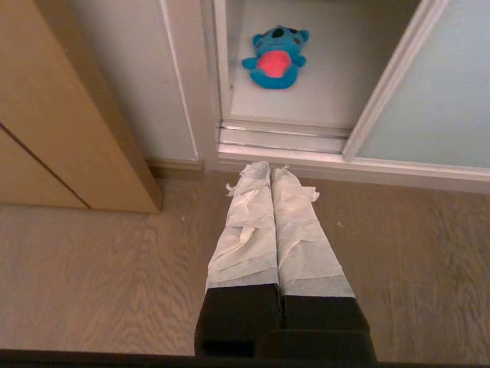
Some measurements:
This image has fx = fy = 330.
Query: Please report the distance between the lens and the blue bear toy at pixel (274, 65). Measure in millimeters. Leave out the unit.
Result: 740
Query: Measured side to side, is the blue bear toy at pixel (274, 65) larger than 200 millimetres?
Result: no
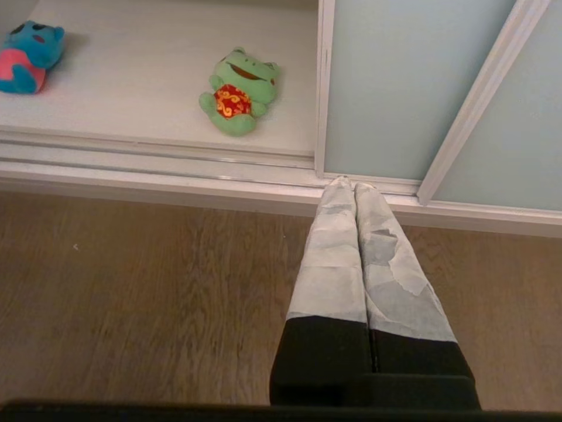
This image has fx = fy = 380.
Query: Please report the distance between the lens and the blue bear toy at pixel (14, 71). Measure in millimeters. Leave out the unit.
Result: 728
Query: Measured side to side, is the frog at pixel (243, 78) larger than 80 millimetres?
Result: yes
